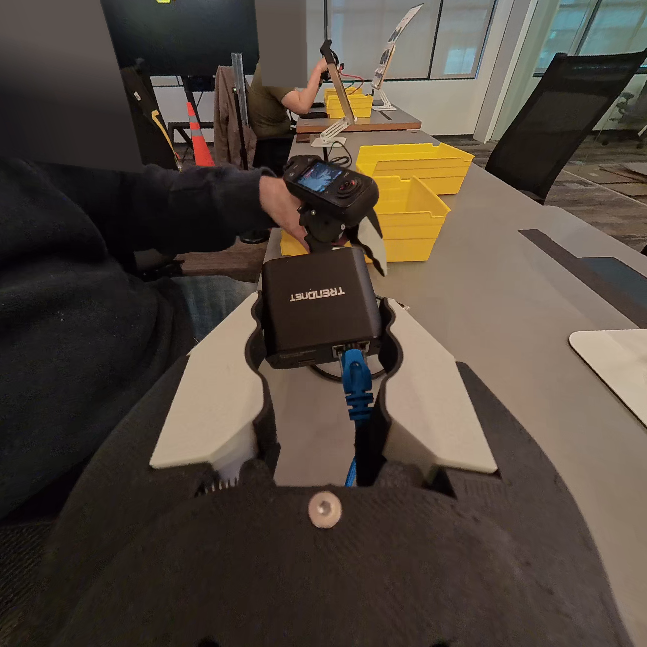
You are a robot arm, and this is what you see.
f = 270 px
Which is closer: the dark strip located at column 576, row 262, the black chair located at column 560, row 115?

the dark strip

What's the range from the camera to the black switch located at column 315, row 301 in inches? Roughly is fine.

5 inches

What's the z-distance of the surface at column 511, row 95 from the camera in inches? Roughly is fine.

158 inches

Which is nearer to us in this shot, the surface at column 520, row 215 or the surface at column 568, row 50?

the surface at column 520, row 215

